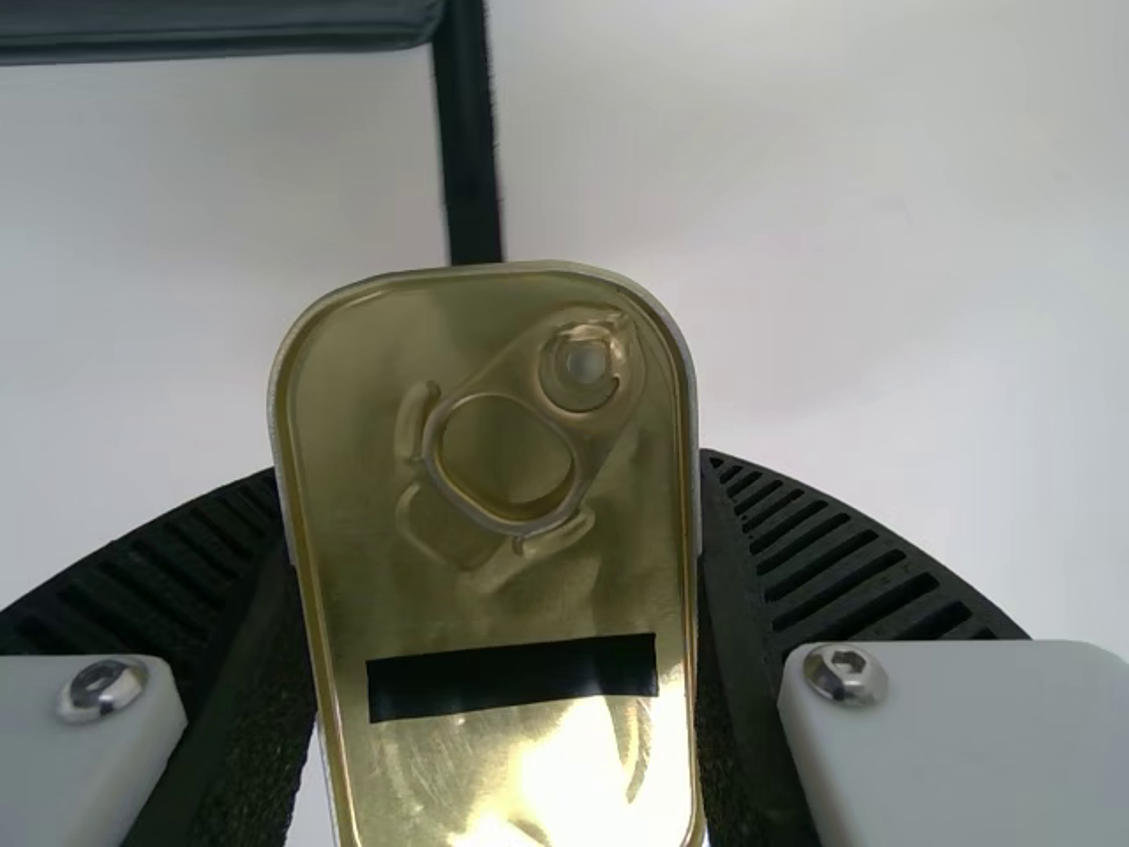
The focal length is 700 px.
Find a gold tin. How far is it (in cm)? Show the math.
Location: (484, 436)
Edges: (294, 560), (698, 553)
Apparent span = √((698 − 294)² + (560 − 553)²) = 404 px
True span ≈ 5.3 cm
Distance = focal length × true span / apparent span = 700 × 5.3 / 404 = 9.2 cm
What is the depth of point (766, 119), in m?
0.23
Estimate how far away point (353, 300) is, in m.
0.09
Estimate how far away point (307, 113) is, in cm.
22.6
